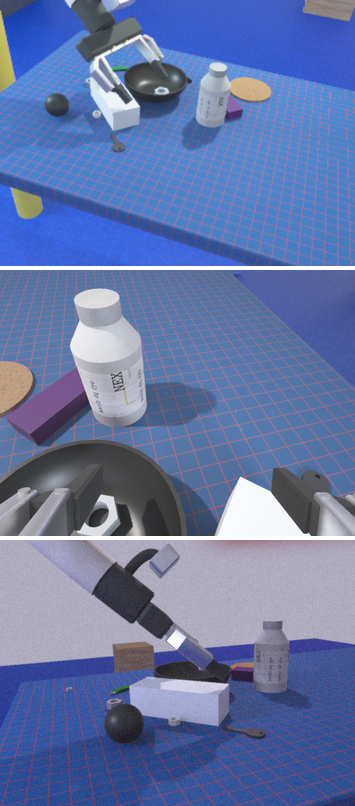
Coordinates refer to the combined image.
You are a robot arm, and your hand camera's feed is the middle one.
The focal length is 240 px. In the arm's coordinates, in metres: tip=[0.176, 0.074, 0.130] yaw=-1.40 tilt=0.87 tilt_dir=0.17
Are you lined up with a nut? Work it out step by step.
Nut: at (109, 523)
Going straight down, the gripper lands at: (183, 509)
Error right in the image ~ -0.049 m
Error up in the image ~ -0.016 m
Image right, in the arm's axes = (cos(yaw), sin(yaw)) = (cos(-1.40), sin(-1.40)) = (0.170, -0.985)
Image up, in the arm's axes = (-sin(yaw), cos(yaw)) = (0.985, 0.170)
Move = error right * image right + error up * image up = -0.049 * (0.170, -0.985) + (-0.016) * (0.985, 0.170) = (-0.024, 0.046) m
New position = tip + move = (0.176, 0.074) + (-0.024, 0.046) = (0.152, 0.120) m
Distance to move = sqrt((-0.024)**2 + 0.046**2) = 0.052 m
Lined up (within 0.02 m)? 0.052 >= 0.02, so no
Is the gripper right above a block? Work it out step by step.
Block: at (50, 408)
Going straight down, the gripper lands at: (183, 509)
Error right in the image ~ -0.121 m
Error up in the image ~ 0.080 m
Image right, in the arm's axes = (cos(yaw), sin(yaw)) = (cos(-1.40), sin(-1.40)) = (0.170, -0.985)
Image up, in the arm's axes = (-sin(yaw), cos(yaw)) = (0.985, 0.170)
Move = error right * image right + error up * image up = -0.121 * (0.170, -0.985) + 0.080 * (0.985, 0.170) = (0.058, 0.133) m
New position = tip + move = (0.176, 0.074) + (0.058, 0.133) = (0.234, 0.207) m
Distance to move = sqrt(0.058**2 + 0.133**2) = 0.145 m
Lined up (within 0.02 m)? 0.145 >= 0.02, so no
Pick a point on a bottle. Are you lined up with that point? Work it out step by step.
Bottle: at (109, 358)
Going straight down, the gripper lands at: (183, 509)
Error right in the image ~ -0.057 m
Error up in the image ~ 0.077 m
Image right, in the arm's axes = (cos(yaw), sin(yaw)) = (cos(-1.40), sin(-1.40)) = (0.170, -0.985)
Image up, in the arm's axes = (-sin(yaw), cos(yaw)) = (0.985, 0.170)
Move = error right * image right + error up * image up = -0.057 * (0.170, -0.985) + 0.077 * (0.985, 0.170) = (0.066, 0.069) m
New position = tip + move = (0.176, 0.074) + (0.066, 0.069) = (0.242, 0.143) m
Distance to move = sqrt(0.066**2 + 0.069**2) = 0.095 m
Lined up (within 0.02 m)? 0.095 >= 0.02, so no
